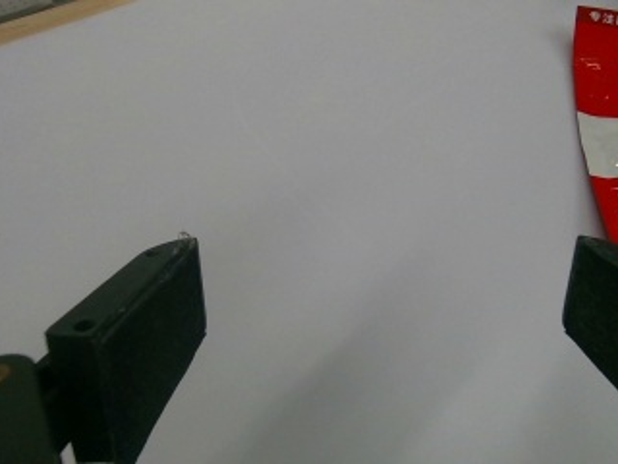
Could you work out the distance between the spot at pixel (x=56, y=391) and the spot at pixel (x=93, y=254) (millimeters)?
146 mm.

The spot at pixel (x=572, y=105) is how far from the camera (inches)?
9.5 in.

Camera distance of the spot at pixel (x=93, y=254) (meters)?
0.197 m.

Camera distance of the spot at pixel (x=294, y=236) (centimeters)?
19.5 cm.

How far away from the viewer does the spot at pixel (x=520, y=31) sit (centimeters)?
29.9 cm.

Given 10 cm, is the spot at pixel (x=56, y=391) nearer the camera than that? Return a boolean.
True

